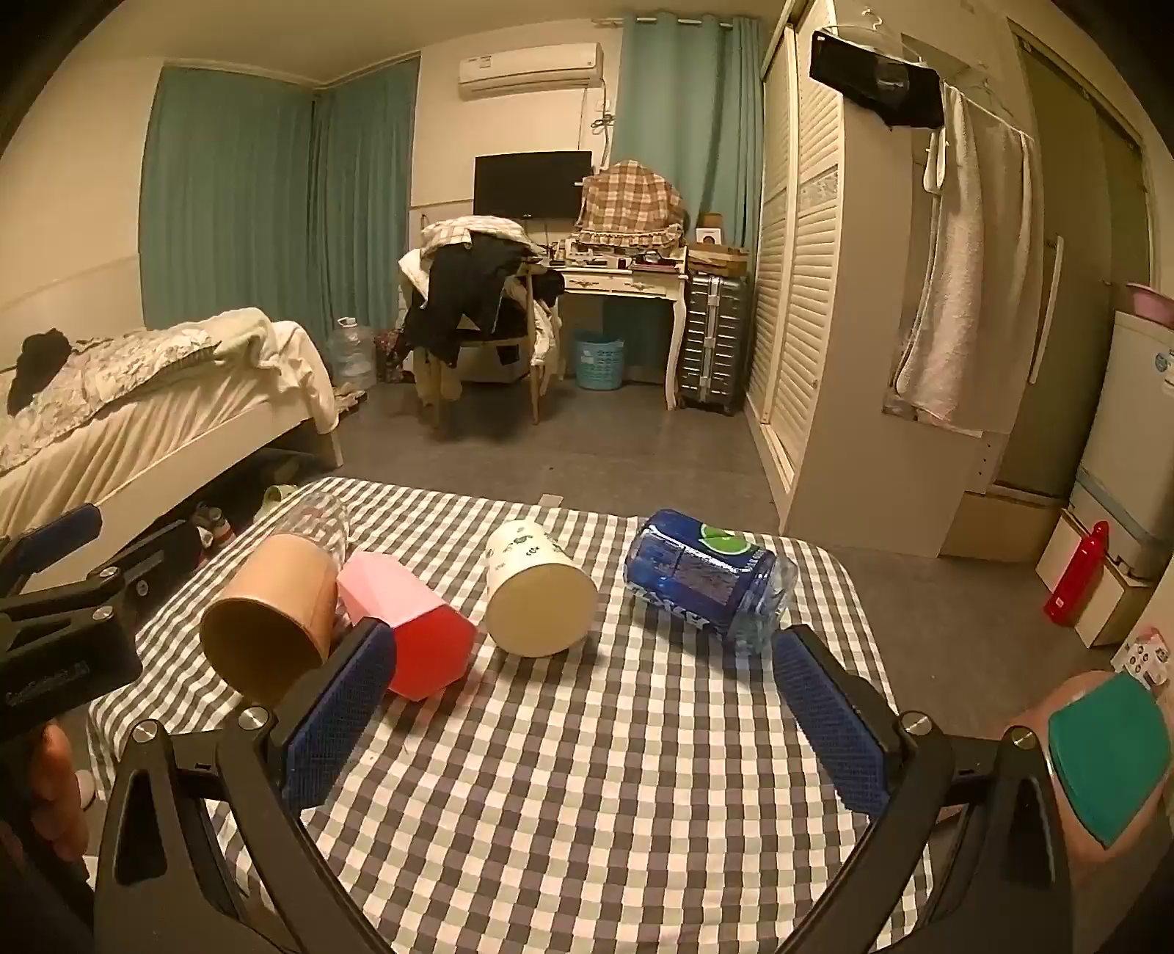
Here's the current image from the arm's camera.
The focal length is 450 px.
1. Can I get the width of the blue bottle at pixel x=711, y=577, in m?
About 0.066 meters across.
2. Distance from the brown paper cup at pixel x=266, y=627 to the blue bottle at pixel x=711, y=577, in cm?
30.4 centimeters or so.
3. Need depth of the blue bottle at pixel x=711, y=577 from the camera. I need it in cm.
Somewhere near 27.3 centimeters.
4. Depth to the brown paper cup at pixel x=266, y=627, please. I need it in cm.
Maybe 24.6 centimeters.
